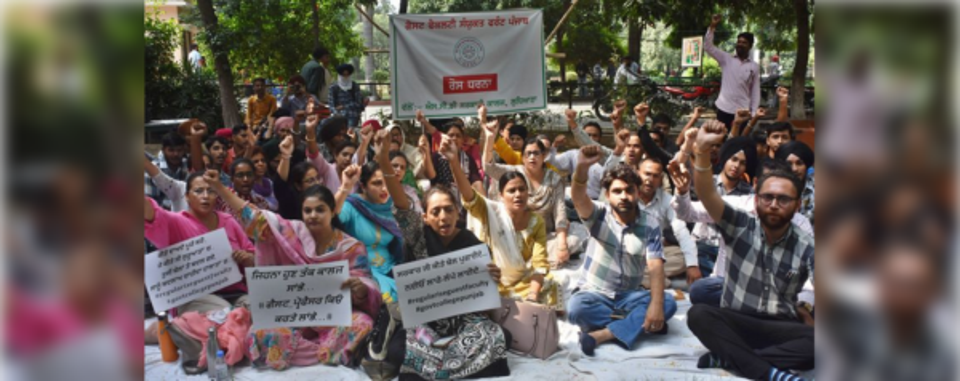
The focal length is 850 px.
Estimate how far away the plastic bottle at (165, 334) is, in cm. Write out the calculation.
Endpoints: (161, 312), (171, 362)
True size ≈ 23.6 cm
Size in the image = √((171 − 161)² + (362 − 312)²) = 51 px
Distance from the camera = focal length × true size ÷ size in the image = 850 × 23.6 ÷ 51 = 393.3 cm
